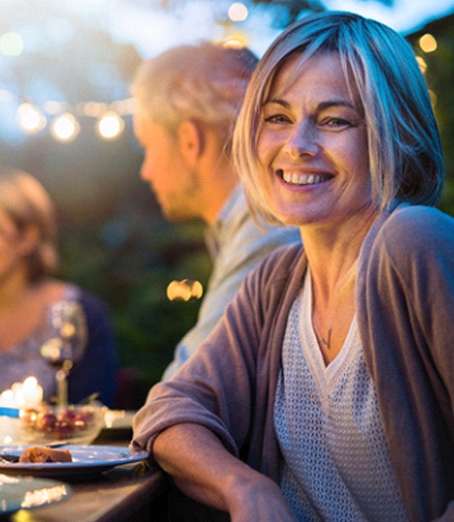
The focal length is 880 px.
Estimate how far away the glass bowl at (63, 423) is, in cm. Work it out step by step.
Edges: (20, 426), (104, 421)
Physical size ≈ 15.0 cm
Size in pixels = √((104 - 20)² + (426 - 421)²) = 84 px
Depth = focal length × physical size / size in pixels = 880 × 15.0 / 84 = 157.1 cm
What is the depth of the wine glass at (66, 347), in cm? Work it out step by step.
Edges: (78, 302), (54, 401)
Physical size ≈ 28.7 cm
Size in pixels = √((78 - 54)² + (401 - 302)²) = 102 px
Depth = focal length × physical size / size in pixels = 880 × 28.7 / 102 = 247.6 cm
